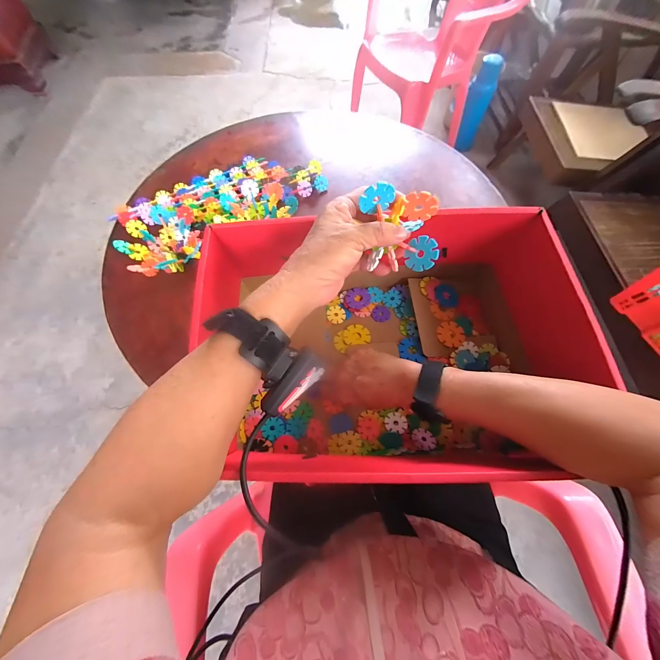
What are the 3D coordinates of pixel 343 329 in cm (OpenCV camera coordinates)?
(2.2, -0.1, 45.9)

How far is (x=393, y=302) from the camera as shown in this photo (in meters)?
0.47

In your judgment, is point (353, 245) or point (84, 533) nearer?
point (84, 533)

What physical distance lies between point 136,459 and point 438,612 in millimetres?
256

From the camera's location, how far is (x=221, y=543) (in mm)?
371

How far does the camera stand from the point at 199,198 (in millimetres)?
579

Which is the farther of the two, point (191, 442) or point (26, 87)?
point (26, 87)

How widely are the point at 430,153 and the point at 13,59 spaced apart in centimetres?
216.2

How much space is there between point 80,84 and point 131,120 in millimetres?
675

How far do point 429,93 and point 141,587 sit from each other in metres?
1.37

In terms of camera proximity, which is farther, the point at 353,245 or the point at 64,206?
the point at 64,206

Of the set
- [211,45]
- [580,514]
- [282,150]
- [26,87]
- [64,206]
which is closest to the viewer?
[580,514]

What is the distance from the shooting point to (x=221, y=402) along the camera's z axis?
20.1 cm

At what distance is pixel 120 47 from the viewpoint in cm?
174.7

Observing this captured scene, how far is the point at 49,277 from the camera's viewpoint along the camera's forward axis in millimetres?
1170

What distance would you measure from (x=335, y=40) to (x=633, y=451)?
241.2 centimetres

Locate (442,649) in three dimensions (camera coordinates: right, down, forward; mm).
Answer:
(80, 227, 197)

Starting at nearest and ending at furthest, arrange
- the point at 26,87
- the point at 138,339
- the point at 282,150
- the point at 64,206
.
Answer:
the point at 138,339 < the point at 282,150 < the point at 64,206 < the point at 26,87

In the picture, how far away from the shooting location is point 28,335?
1011mm

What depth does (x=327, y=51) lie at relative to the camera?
1.66 m

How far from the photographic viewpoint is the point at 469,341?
434 millimetres

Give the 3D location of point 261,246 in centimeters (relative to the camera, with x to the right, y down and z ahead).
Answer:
(-9.5, -11.5, 38.2)
